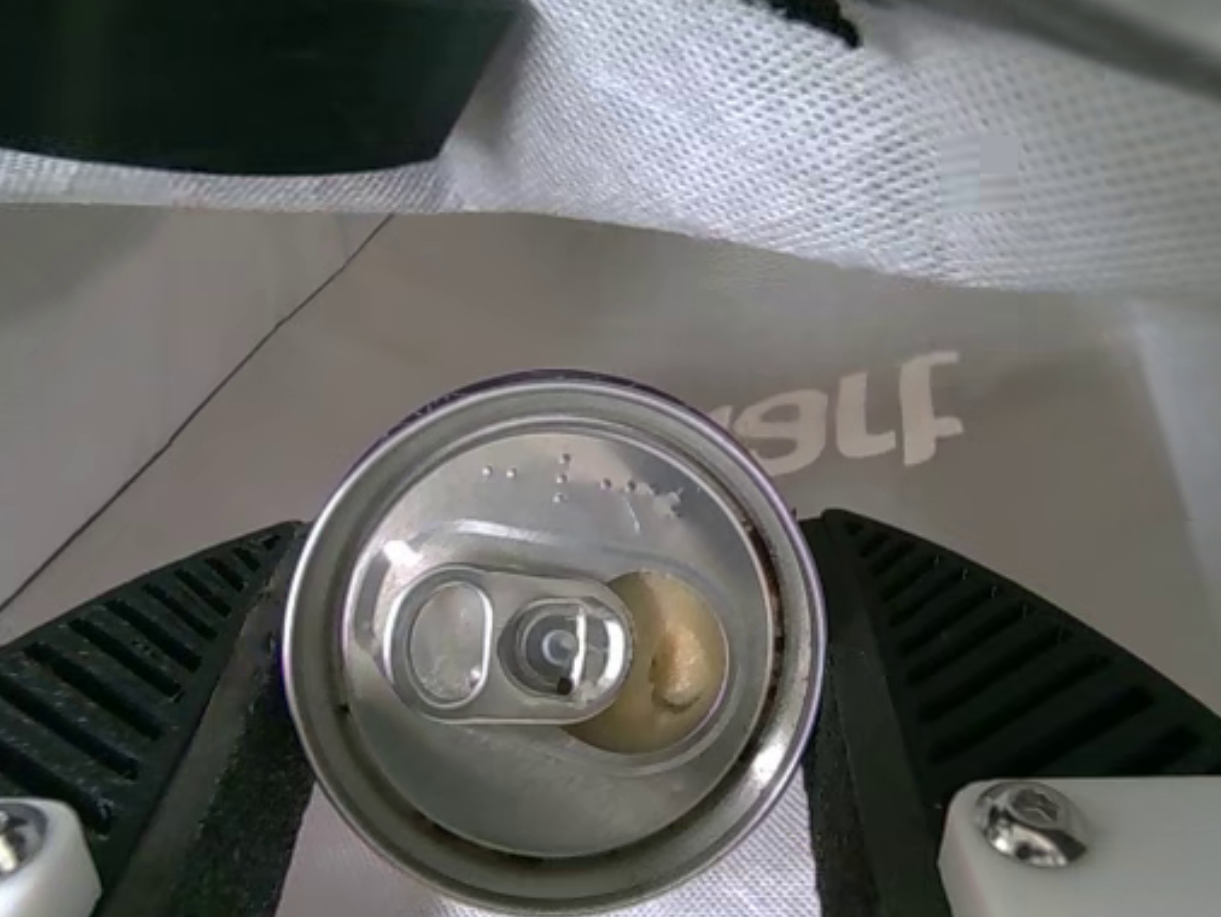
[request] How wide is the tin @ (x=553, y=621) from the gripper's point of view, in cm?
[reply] The width across the tin @ (x=553, y=621) works out to 5.5 centimetres.
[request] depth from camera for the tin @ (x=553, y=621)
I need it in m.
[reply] Along the camera's viewing axis, the tin @ (x=553, y=621) is 0.095 metres out.
